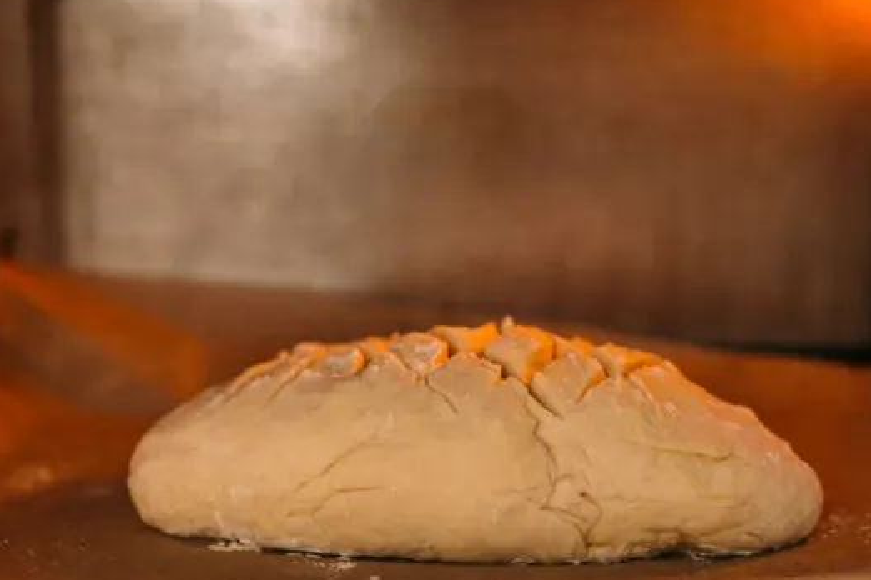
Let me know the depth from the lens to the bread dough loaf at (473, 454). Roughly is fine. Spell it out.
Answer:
sixty-eight centimetres
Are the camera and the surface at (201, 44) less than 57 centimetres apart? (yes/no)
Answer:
no
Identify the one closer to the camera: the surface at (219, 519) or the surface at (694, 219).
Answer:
the surface at (219, 519)
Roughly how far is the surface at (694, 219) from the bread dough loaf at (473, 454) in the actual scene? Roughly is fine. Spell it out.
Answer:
seventeen centimetres
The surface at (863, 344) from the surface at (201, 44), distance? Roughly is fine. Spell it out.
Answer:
twenty-five centimetres
